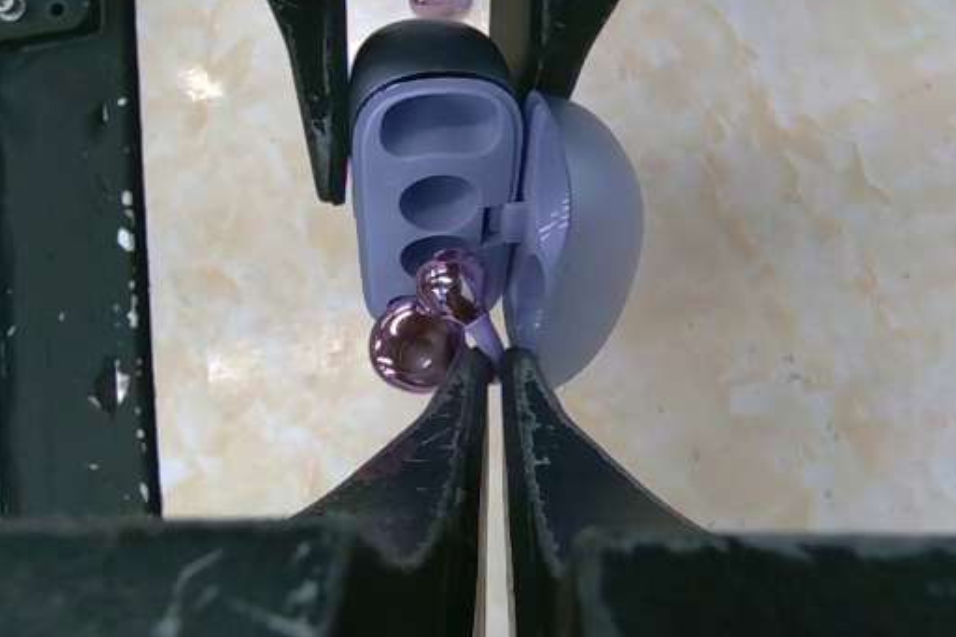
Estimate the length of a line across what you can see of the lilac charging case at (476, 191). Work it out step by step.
Physical span ≈ 4.7 cm
Endpoints: (353, 145), (639, 253)
Span in pixels = √((639 − 353)² + (253 − 145)²) = 306 px
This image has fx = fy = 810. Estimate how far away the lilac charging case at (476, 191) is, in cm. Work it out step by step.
Depth = focal length × physical span / span in pixels = 810 × 4.7 / 306 = 12.4 cm
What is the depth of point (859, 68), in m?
0.338
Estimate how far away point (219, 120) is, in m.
0.357
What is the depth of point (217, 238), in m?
0.349
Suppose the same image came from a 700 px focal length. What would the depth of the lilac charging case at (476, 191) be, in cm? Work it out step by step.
Depth = focal length × physical span / span in pixels = 700 × 4.7 / 306 = 10.8 cm
